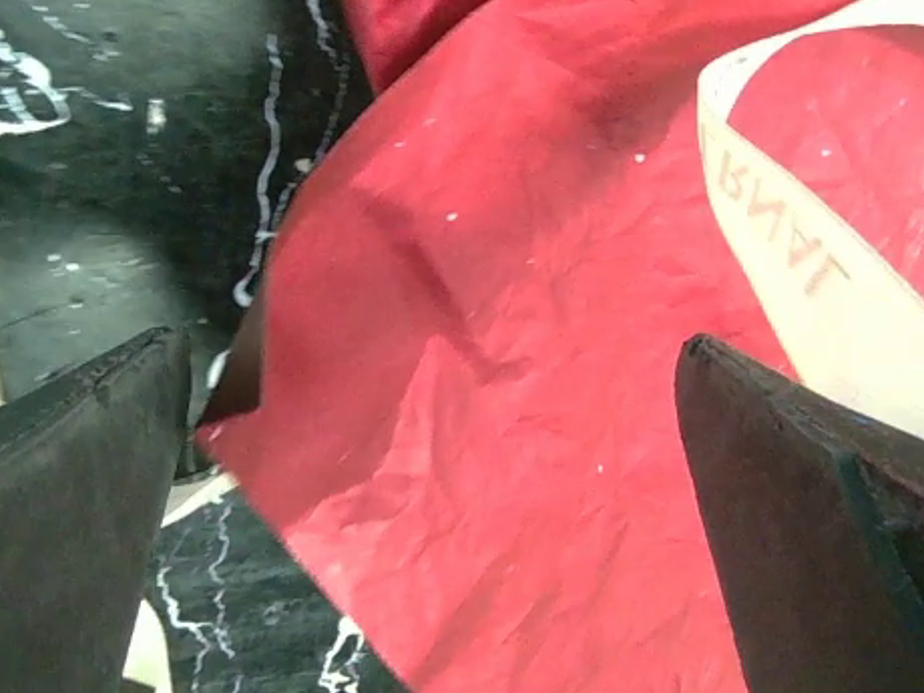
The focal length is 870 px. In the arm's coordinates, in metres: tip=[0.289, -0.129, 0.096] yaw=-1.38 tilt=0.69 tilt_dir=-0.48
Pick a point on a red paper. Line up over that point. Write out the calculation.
Red paper: pixel (503, 268)
Spot straight below the gripper: (382, 305)
Offset right in the image ≈ 0.029 m
Offset up in the image ≈ 0.001 m
Image right, in the arm's axes = (cos(yaw), sin(yaw)) = (cos(-1.38), sin(-1.38)) = (0.190, -0.982)
Image up, in the arm's axes = (-sin(yaw), cos(yaw)) = (0.982, 0.190)
Move = offset right × image right + offset up × image up = 0.029 × (0.190, -0.982) + 0.001 × (0.982, 0.190) = (0.006, -0.028) m
New position = tip + move = (0.289, -0.129) + (0.006, -0.028) = (0.295, -0.157) m
Distance to move = √(0.006² + (-0.028)²) = 0.029 m
Lined up already (within 0.02 m)? 0.029 ≥ 0.02, so no
